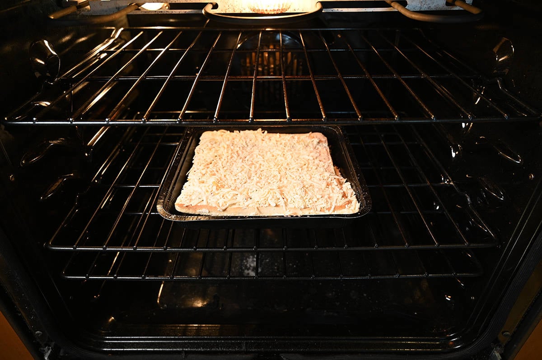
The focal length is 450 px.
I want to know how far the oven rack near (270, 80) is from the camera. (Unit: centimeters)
52.3 centimeters.
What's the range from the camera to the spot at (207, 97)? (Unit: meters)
0.602 meters.
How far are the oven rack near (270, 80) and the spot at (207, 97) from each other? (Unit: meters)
0.117 meters.
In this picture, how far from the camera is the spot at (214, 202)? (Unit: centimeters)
44.7 centimeters.
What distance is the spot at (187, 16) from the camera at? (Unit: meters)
0.540 meters.
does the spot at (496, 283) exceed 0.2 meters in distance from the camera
Yep.
